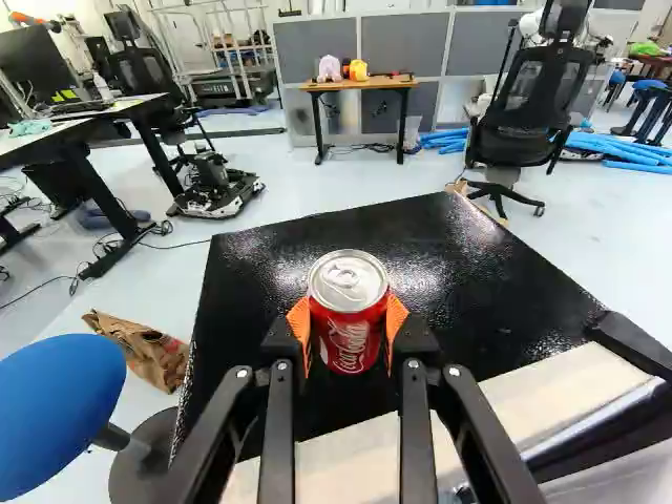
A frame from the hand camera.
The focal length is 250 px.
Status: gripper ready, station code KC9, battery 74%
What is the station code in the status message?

KC9

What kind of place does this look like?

A workshop or robotics lab

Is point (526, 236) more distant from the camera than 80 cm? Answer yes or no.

Yes

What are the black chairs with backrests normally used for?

Sitting on

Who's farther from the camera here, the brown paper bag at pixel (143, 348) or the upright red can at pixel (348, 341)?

The brown paper bag

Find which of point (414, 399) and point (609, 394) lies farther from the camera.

Point (609, 394)

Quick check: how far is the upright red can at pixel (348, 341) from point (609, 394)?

24.5 cm

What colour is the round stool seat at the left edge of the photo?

The stool seat is blue.

